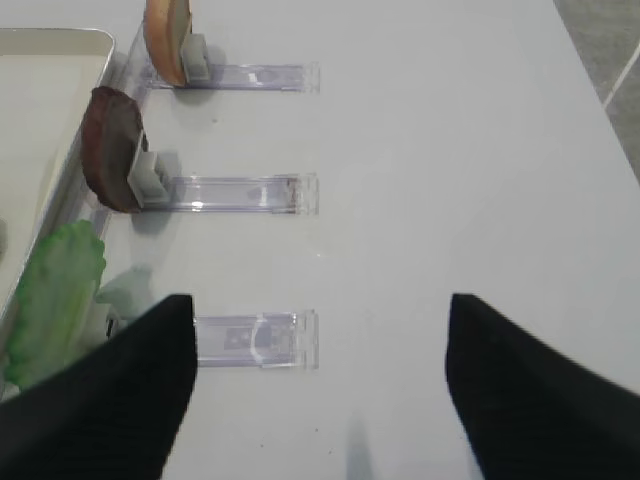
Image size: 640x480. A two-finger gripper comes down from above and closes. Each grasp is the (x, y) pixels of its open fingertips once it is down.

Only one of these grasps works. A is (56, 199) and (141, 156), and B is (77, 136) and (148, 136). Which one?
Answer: B

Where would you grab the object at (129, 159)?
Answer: [[74, 134], [151, 140]]

